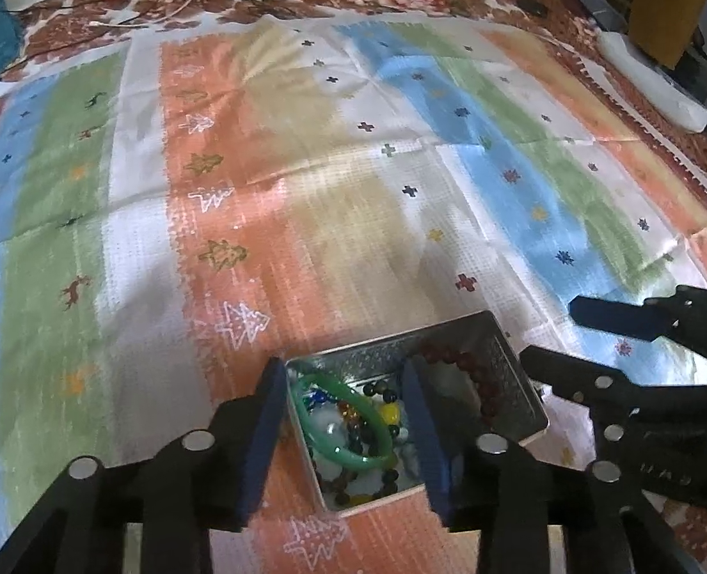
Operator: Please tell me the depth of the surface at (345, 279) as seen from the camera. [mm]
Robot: The camera is separated from the surface at (345, 279) by 325 millimetres.
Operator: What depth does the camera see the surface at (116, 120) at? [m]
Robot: In this image, the depth of the surface at (116, 120) is roughly 0.390 metres.
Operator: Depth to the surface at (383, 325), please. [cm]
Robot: Along the camera's viewing axis, the surface at (383, 325) is 30.8 centimetres out.
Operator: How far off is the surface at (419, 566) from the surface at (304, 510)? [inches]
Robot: The 3D distance between the surface at (304, 510) and the surface at (419, 566) comes to 3.3 inches.
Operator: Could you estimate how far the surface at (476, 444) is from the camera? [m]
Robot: In this image, the depth of the surface at (476, 444) is roughly 0.081 metres.
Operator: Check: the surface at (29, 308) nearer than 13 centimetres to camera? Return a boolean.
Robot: false
